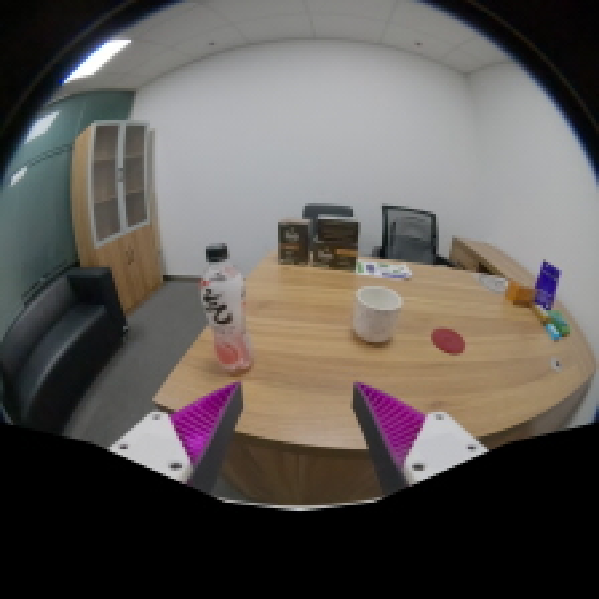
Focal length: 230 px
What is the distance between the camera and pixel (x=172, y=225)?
208.0 cm
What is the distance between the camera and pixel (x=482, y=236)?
158.1 cm
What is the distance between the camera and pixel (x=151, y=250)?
202.6 cm
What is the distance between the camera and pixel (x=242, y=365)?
36.8 cm
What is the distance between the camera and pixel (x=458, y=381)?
33.7 cm
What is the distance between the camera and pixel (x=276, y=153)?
167.0 cm
